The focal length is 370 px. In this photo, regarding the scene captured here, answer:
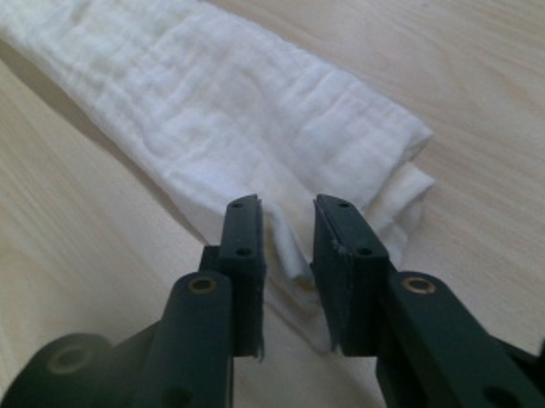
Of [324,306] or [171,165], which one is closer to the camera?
[324,306]

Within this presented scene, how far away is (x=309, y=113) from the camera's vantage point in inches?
4.59

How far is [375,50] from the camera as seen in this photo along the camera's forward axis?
0.538 ft

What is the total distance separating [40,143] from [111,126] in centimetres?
3.9

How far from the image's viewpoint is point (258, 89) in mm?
130

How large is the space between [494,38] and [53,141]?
0.194 metres

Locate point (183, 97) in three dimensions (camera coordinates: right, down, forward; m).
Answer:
(-0.034, -0.040, 0.138)

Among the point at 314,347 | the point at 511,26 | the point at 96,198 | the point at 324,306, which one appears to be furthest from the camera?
the point at 511,26

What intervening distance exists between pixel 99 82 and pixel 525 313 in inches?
6.76

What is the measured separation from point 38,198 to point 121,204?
0.036 meters

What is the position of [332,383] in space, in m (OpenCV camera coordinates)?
(0.016, 0.049, 0.102)

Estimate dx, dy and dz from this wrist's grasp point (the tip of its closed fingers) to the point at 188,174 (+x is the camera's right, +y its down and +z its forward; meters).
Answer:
(-0.030, -0.016, 0.005)

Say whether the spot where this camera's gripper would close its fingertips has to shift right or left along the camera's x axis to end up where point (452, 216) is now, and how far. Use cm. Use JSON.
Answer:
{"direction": "right", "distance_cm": 5.5}

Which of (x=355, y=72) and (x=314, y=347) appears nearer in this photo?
(x=314, y=347)

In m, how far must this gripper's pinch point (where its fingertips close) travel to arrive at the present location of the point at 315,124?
0.032

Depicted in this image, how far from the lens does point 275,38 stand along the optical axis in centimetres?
14.5

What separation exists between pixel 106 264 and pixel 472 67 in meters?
0.162

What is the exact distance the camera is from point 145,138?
13.3 centimetres

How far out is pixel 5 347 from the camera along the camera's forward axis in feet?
0.374

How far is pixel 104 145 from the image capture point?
0.151m

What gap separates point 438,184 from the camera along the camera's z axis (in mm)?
129

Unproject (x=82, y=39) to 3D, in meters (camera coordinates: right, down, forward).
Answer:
(-0.087, -0.076, 0.165)

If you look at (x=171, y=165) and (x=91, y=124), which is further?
(x=91, y=124)

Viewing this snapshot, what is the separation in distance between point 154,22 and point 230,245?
13.0cm

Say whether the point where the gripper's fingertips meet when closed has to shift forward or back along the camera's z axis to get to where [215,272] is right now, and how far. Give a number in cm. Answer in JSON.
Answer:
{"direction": "back", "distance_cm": 4.2}

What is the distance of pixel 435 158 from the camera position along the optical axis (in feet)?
0.442

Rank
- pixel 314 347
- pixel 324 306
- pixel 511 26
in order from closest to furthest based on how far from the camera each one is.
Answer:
pixel 324 306 < pixel 314 347 < pixel 511 26
